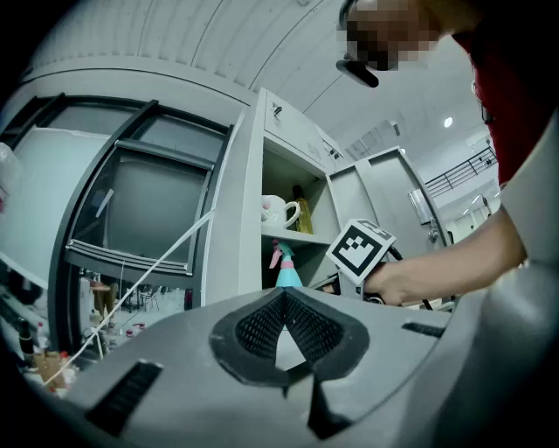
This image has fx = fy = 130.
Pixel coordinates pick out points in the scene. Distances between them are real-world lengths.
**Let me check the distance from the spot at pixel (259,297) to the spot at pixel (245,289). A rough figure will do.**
That's roughly 6 cm.

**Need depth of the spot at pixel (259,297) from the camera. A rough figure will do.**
9 cm or so.

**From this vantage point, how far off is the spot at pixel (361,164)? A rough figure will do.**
It's about 36 cm away.

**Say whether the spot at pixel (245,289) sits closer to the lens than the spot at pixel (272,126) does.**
yes

